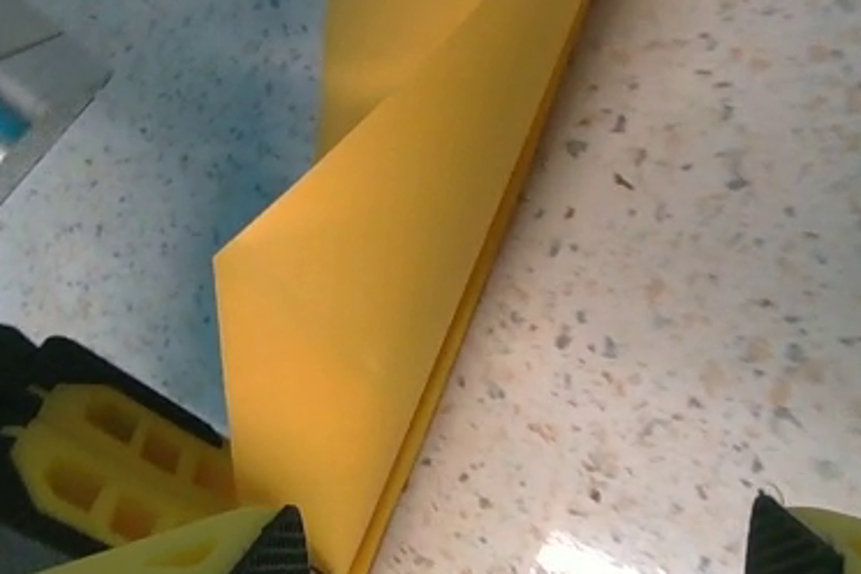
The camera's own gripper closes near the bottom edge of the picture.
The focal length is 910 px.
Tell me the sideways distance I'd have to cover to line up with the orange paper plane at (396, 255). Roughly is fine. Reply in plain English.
2 cm to the left to line up with the orange paper plane at (396, 255).
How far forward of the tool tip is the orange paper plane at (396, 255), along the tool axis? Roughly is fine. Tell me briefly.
Something like 6 cm.
